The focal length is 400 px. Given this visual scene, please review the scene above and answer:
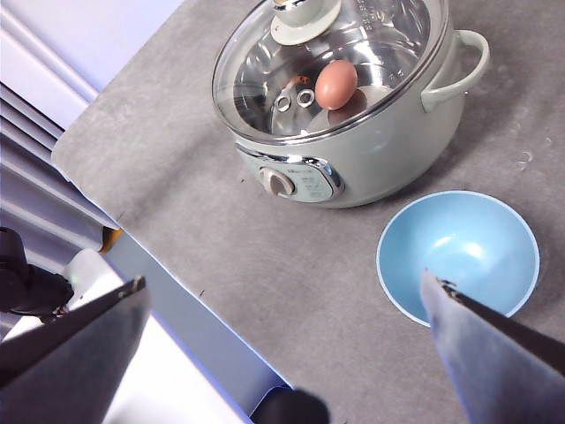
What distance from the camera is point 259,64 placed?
462mm

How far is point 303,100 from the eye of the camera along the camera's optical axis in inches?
19.77

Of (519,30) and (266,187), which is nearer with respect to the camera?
(266,187)

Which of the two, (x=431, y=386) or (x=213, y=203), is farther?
(x=213, y=203)

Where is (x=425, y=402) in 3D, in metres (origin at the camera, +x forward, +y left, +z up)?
(0.325, -0.111, -0.156)

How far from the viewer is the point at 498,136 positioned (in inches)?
16.29

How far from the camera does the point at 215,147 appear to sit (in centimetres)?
59.1

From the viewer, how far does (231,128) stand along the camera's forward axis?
38.9 centimetres

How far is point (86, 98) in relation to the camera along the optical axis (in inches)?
57.53

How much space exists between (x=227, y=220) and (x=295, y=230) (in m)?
0.101

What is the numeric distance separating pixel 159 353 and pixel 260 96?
32.0 centimetres

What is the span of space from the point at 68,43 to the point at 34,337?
4.956ft

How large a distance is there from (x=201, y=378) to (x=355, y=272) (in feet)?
0.649

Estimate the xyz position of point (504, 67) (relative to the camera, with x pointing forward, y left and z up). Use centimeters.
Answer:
(45.2, -24.3, 16.2)

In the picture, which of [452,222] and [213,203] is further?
[213,203]

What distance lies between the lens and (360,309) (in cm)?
38.4

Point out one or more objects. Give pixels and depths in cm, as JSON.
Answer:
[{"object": "brown egg", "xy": [336, 85], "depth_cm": 42.1}]

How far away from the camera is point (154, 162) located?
0.634 metres
